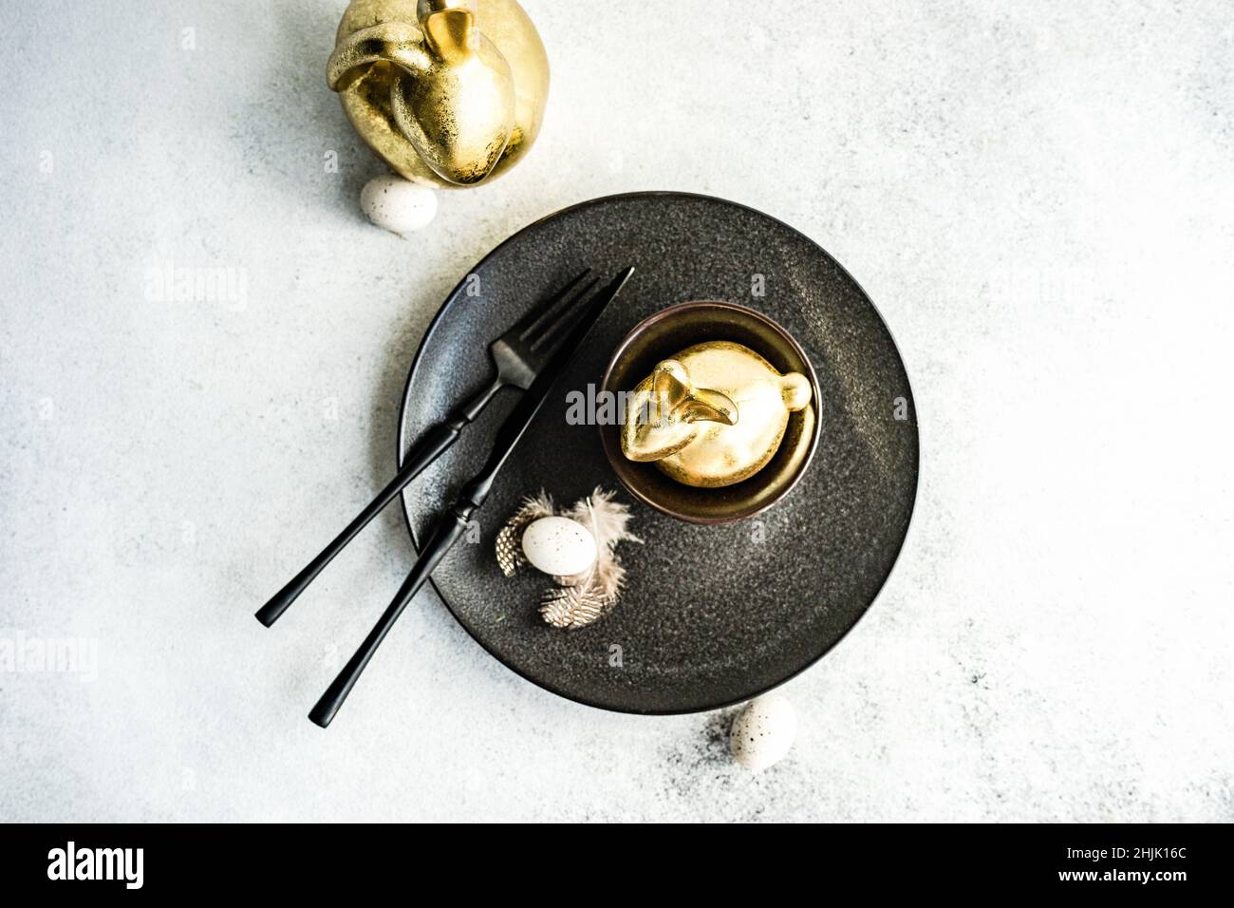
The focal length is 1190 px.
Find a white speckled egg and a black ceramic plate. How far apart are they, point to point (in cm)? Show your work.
White speckled egg: pixel (398, 204), depth ≈ 53.7 cm
Black ceramic plate: pixel (680, 567), depth ≈ 53.8 cm
Difference in the image plane ≈ 20.8 cm
Depth difference = 53.8 − 53.7 = 0.1 cm
Distance = √(difference in the image plane² + depth difference²) = √(20.8² + 0.1²) = 20.8 cm
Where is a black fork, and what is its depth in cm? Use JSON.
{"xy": [442, 435], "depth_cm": 52.2}
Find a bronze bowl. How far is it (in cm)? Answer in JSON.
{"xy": [664, 348], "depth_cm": 51.2}
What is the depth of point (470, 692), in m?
0.565
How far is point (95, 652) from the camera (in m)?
0.566
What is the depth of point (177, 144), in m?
0.565
